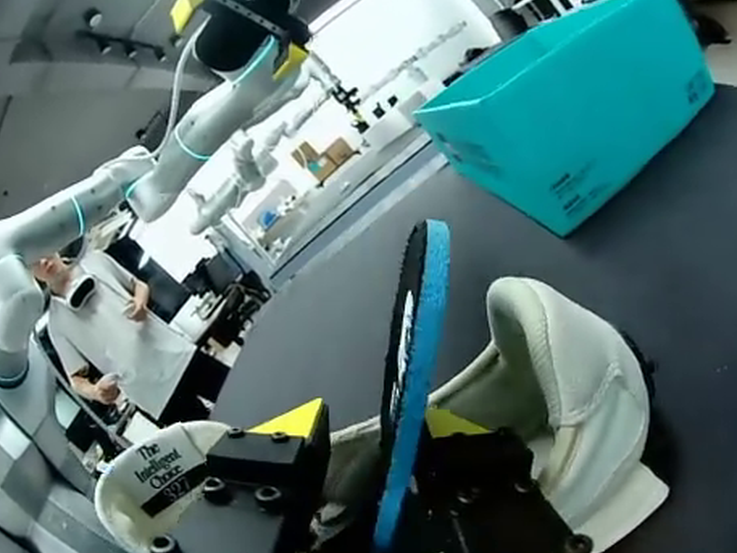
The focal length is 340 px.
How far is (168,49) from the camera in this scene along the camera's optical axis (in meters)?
2.78

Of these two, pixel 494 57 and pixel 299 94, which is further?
pixel 299 94

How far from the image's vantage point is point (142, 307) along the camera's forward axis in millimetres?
1112

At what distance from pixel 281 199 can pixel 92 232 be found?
2.78 m

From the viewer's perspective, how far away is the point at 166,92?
12.344 feet

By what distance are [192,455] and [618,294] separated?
0.26 meters

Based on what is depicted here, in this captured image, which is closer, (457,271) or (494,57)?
(457,271)

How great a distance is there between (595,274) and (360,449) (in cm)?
20.1

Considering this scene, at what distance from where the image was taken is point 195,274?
16.504ft

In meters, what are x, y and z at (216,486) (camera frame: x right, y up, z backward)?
(-0.037, -0.051, -0.065)

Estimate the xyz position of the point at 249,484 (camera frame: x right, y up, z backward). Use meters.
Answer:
(-0.030, -0.051, -0.069)

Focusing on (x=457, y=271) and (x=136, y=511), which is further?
(x=457, y=271)

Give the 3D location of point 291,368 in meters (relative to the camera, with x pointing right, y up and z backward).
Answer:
(-0.117, -0.139, -0.492)

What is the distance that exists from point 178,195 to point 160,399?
0.90 meters

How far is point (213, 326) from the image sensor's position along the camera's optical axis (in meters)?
1.77

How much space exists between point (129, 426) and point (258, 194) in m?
3.60

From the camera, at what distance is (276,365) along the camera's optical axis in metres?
0.54

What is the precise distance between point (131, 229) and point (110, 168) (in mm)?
5376

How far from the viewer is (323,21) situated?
364.1 cm

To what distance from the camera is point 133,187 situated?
0.58 m

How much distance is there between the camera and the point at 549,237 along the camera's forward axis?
0.919ft

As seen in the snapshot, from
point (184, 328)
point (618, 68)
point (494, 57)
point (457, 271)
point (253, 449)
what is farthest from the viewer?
point (184, 328)

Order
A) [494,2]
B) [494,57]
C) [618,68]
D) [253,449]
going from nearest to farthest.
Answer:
[253,449] → [618,68] → [494,57] → [494,2]
